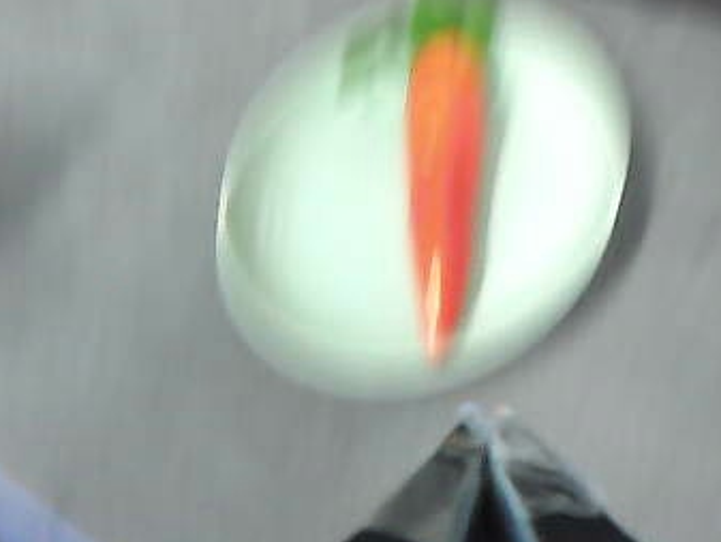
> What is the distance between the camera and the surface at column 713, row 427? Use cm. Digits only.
38.0
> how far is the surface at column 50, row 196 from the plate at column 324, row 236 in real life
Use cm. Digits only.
17.0
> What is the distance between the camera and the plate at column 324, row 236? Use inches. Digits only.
19.1
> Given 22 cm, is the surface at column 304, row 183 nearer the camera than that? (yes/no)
No.
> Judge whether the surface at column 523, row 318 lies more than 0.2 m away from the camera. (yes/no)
Yes.
